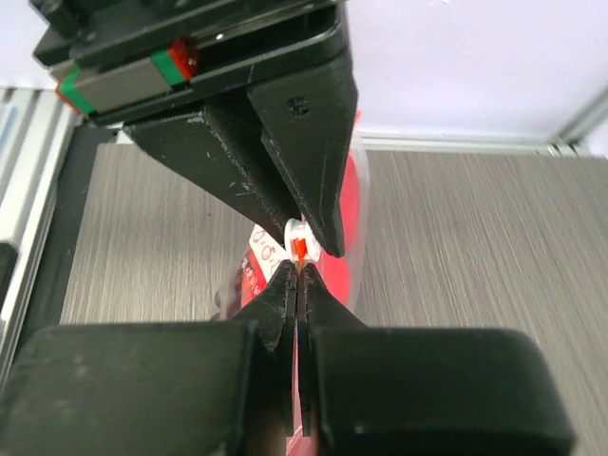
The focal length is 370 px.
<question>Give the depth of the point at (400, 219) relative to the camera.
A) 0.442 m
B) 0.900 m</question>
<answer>A)</answer>
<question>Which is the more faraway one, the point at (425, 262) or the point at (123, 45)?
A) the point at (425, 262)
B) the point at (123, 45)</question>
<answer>A)</answer>
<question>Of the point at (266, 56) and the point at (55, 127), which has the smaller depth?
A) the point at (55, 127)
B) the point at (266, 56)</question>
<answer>B)</answer>
